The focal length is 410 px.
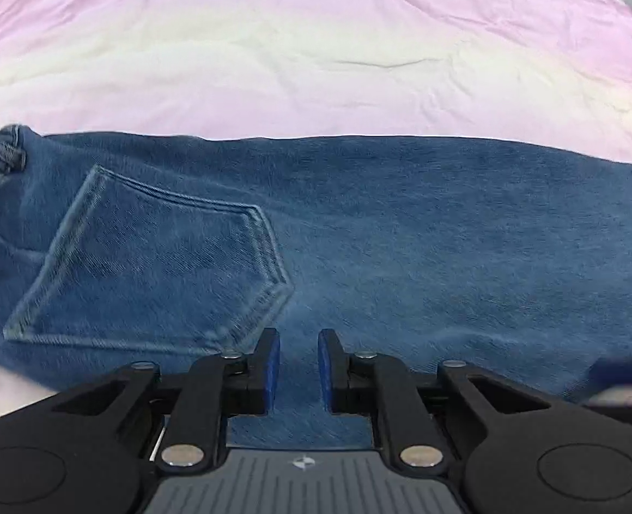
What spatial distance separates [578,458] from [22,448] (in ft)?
0.32

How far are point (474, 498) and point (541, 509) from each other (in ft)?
0.04

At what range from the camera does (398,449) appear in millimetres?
65

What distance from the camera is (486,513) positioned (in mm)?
46

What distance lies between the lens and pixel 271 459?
0.206ft

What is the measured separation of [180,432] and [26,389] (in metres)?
0.17

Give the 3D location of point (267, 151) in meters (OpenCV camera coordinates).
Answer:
(-0.033, -0.072, 0.271)

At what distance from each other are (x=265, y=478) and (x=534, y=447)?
4.7 centimetres

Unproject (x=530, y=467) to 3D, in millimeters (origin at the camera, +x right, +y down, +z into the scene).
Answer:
(36, 35, 54)

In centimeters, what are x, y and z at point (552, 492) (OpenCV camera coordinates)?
(3.7, 3.7, 4.7)

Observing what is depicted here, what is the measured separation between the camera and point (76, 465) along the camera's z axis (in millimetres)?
52

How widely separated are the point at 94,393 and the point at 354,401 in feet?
0.21

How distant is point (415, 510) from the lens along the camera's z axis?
0.165ft

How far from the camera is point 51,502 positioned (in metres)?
0.04

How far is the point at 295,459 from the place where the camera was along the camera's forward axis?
0.206ft

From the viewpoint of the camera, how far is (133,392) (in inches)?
3.18

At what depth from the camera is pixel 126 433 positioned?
0.07m
